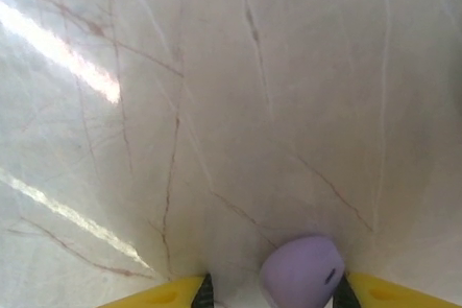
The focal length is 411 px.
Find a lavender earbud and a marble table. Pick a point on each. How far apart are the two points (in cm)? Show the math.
Lavender earbud: at (300, 277), depth ≈ 8.2 cm
Marble table: at (146, 45), depth ≈ 6.2 cm
Offset in the image plane ≈ 4.9 cm
Depth offset = 8.2 − 6.2 = 2.0 cm
Straight-line distance = √(offset in the image plane² + depth offset²) = √(4.9² + 2.0²) = 5.3 cm
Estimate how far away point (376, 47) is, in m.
0.063
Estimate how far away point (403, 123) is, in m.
0.070
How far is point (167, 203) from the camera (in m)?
0.079
